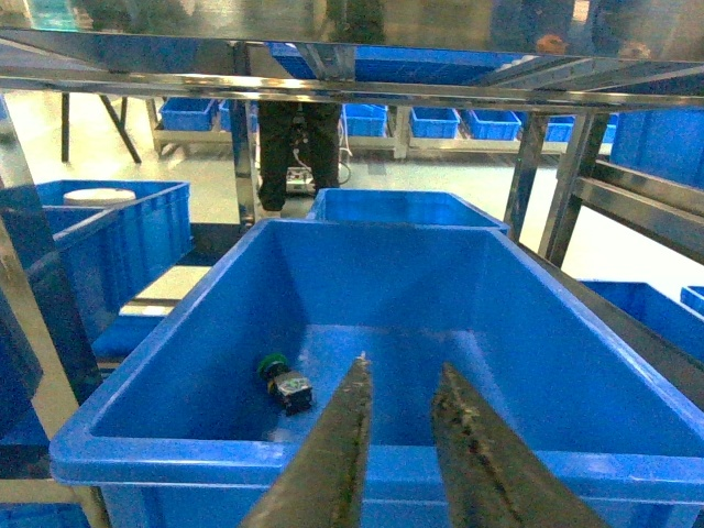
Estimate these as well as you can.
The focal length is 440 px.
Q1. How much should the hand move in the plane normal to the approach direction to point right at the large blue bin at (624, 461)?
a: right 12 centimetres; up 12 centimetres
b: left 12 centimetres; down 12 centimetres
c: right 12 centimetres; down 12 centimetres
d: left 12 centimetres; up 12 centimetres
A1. c

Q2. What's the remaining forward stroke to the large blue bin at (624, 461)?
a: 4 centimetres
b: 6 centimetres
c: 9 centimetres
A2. b

